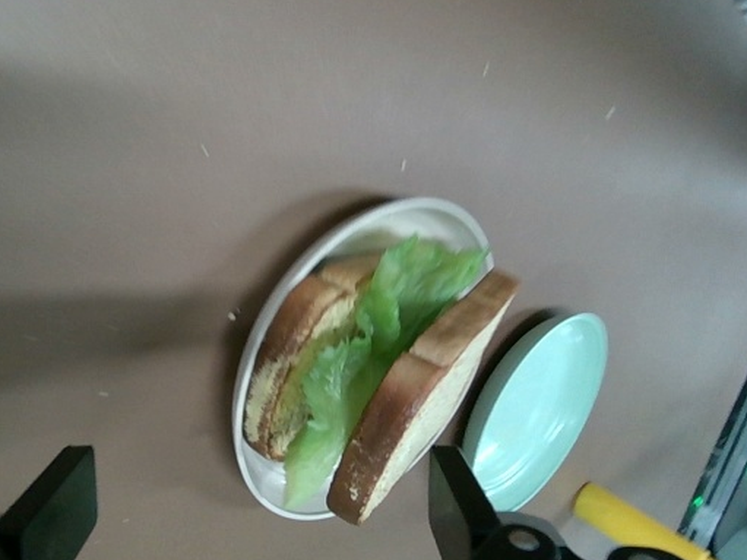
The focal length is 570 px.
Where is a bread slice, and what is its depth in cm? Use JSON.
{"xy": [420, 394], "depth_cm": 23.8}
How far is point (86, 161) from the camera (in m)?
0.217
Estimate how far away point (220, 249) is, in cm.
26.6
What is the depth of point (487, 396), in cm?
44.9
